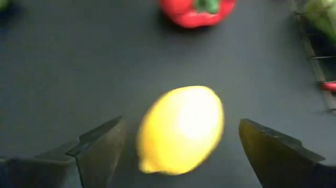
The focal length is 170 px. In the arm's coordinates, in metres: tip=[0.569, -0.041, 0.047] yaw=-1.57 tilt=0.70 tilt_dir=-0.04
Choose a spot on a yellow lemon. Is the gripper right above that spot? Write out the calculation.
Yellow lemon: at (181, 130)
Where the gripper would land: (185, 124)
Offset right in the image: about -0.004 m
Offset up in the image: about -0.004 m
Image right, in the arm's axes = (cos(yaw), sin(yaw)) = (cos(-1.57), sin(-1.57)) = (0.001, -1.000)
Image up, in the arm's axes = (-sin(yaw), cos(yaw)) = (1.000, 0.001)
Move = offset right * image right + offset up * image up = -0.004 * (0.001, -1.000) + (-0.004) * (1.000, 0.001) = (-0.004, 0.004) m
Goal = tip + move = (0.569, -0.041) + (-0.004, 0.004) = (0.565, -0.037) m
Distance to move = sqrt((-0.004)^2 + 0.004^2) = 0.006 m
Lined up (within 0.02 m)? 0.006 < 0.02, so yes
